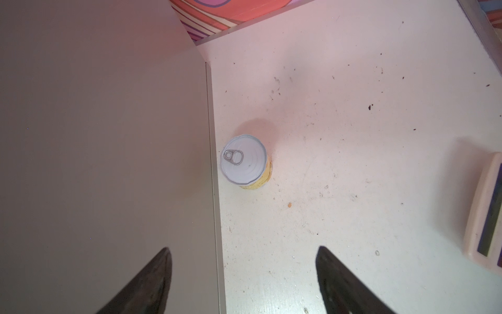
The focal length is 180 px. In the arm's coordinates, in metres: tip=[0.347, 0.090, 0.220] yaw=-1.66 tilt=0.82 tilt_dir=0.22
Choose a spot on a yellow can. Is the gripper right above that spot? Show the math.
Yellow can: pixel (244, 160)
Where the gripper would land: (278, 228)
Offset right in the picture: about -0.039 m
Offset up in the picture: about 0.094 m
Picture right, in the arm's axes = (cos(yaw), sin(yaw)) = (cos(-1.66), sin(-1.66)) = (-0.089, -0.996)
Picture up, in the arm's axes = (-sin(yaw), cos(yaw)) = (0.996, -0.089)
Move = offset right * picture right + offset up * picture up = -0.039 * (-0.089, -0.996) + 0.094 * (0.996, -0.089) = (0.097, 0.030) m
Target = tip + move = (0.347, 0.090) + (0.097, 0.030) = (0.444, 0.120) m
Distance to move = sqrt(0.097^2 + 0.030^2) = 0.102 m
Lined up (within 0.02 m)? 0.102 >= 0.02, so no
